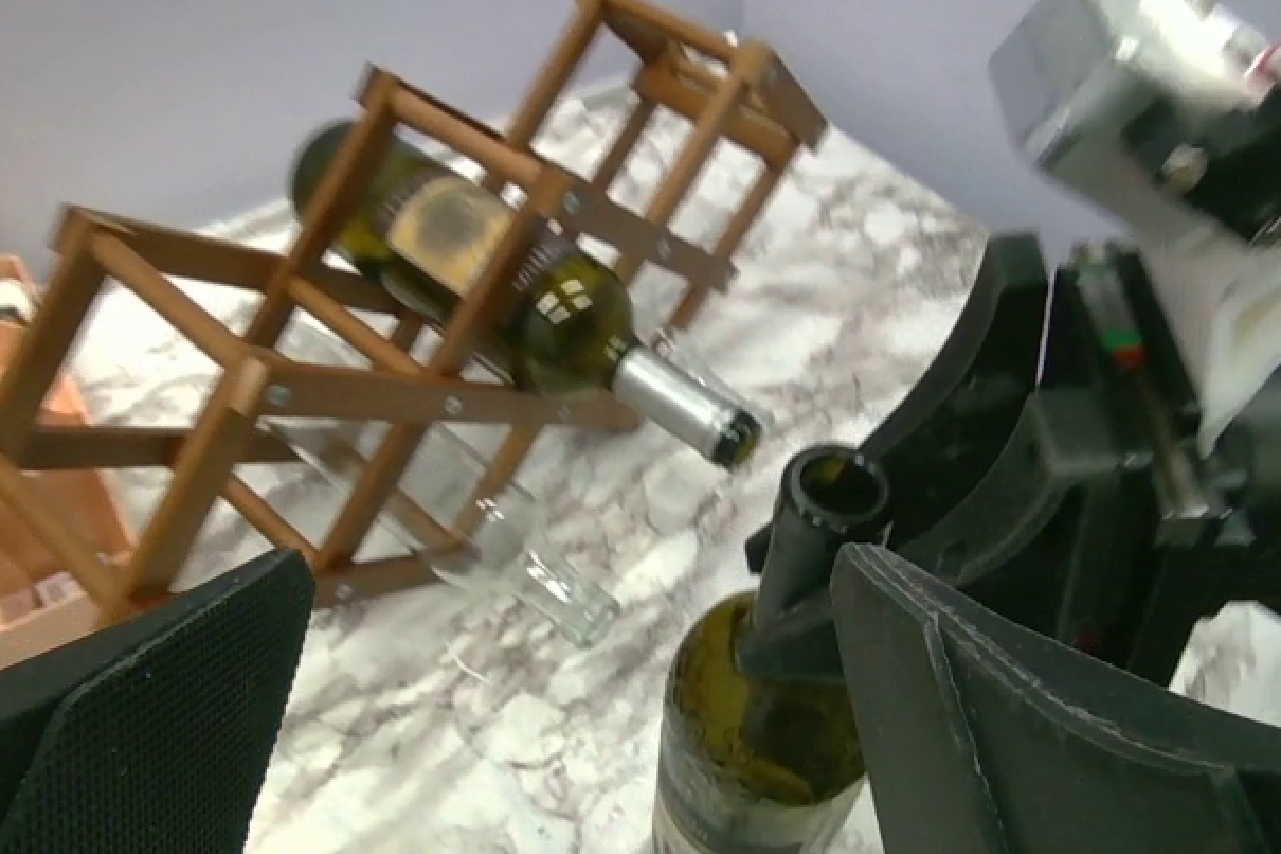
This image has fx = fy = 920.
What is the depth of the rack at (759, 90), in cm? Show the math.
Physical size ≈ 47.5 cm
Edges: (11, 505), (825, 127)
Size in pixels = √((825 − 11)² + (505 − 127)²) = 897 px
Distance = focal length × physical size ÷ size in pixels = 920 × 47.5 ÷ 897 = 48.7 cm
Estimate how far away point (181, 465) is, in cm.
32.5
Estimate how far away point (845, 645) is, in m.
0.14
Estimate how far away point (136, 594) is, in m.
0.34
